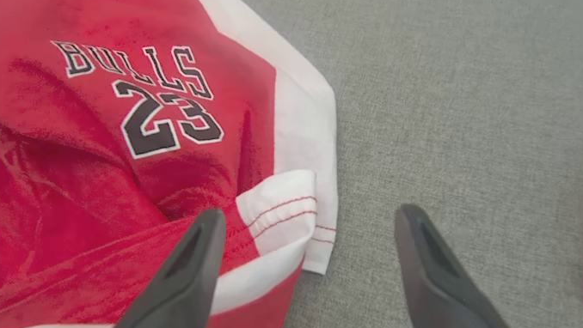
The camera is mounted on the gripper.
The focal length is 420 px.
Tell me the distance from the camera to point (85, 51). Give it in centimeters.
Answer:
16.4 centimeters
What is the distance between the camera and point (533, 180)? Give it in centimeters.
Answer:
17.1 centimeters
More than 34 centimeters between the camera and the hem at (273, 197)? Write 1 for yes and 0 for no. It may not be in the frame, in which case answer None.
Answer:
0
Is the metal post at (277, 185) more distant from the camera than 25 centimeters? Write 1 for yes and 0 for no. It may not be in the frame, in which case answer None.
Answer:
None
